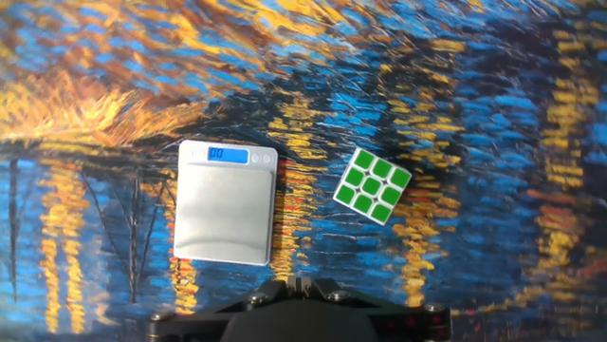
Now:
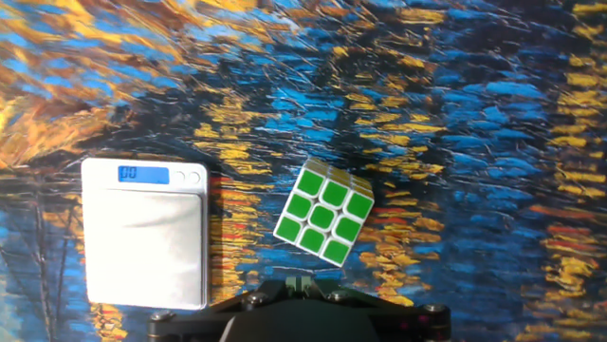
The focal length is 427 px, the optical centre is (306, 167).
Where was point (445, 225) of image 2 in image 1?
[461, 204]
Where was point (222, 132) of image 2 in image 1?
[290, 125]
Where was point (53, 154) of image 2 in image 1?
[154, 137]
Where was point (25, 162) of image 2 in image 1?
[130, 142]
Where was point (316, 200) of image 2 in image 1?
[368, 173]
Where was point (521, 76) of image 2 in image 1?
[520, 92]
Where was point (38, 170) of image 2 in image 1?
[141, 149]
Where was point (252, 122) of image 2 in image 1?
[314, 118]
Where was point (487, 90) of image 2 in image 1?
[494, 102]
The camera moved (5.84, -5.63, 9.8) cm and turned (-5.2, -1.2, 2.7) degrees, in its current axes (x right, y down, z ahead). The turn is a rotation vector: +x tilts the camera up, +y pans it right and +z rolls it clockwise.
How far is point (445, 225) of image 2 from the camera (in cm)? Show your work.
In image 1: (461, 204)
Lens distortion: small
Without the rotation = (461, 204) rotated by (5.2, 1.2, -2.7) degrees = (471, 158)
Parallax in y = 158 − 225 = -67 px
Pixels from centre = 158 − 167 = -9 px
Depth = (focal length × move down − pixels from centre × move ahead) / parallax = (427 × (-5.63) − (-9) × 9.8) / (-67) = (-2404.01 − (-88.2)) / (-67) = -2315.81 / (-67) = 34.6 cm
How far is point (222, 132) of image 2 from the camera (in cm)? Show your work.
In image 1: (290, 125)
Lens distortion: small
Without the rotation = (290, 125) rotated by (5.2, 1.2, -2.7) degrees = (296, 86)
Parallax in x = 296 − 222 = 74 px
Pixels from centre = 296 − 306 = -10 px
Depth = (focal length × move right − pixels from centre × move ahead) / parallax = (427 × 5.84 − (-10) × 9.8) / 74 = (2493.68 − (-98)) / 74 = 2591.68 / 74 = 35.0 cm
